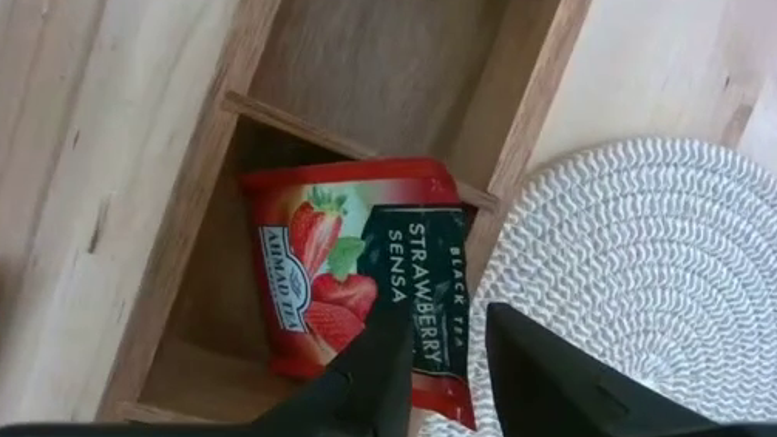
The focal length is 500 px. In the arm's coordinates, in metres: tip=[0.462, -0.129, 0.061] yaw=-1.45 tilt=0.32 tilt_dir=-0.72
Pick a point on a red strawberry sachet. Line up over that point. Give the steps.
Red strawberry sachet: at (360, 223)
Going straight down, the gripper lands at: (450, 319)
Offset right in the image ~ -0.017 m
Offset up in the image ~ 0.019 m
Image right, in the arm's axes = (cos(yaw), sin(yaw)) = (cos(-1.45), sin(-1.45)) = (0.121, -0.993)
Image up, in the arm's axes = (-sin(yaw), cos(yaw)) = (0.993, 0.121)
Move = offset right * image right + offset up * image up = -0.017 * (0.121, -0.993) + 0.019 * (0.993, 0.121) = (0.017, 0.019) m
New position = tip + move = (0.462, -0.129) + (0.017, 0.019) = (0.479, -0.110) m
Length of the move = sqrt(0.017**2 + 0.019**2) = 0.025 m
Lined up before the move (within 0.02 m)? 0.025 >= 0.02, so no
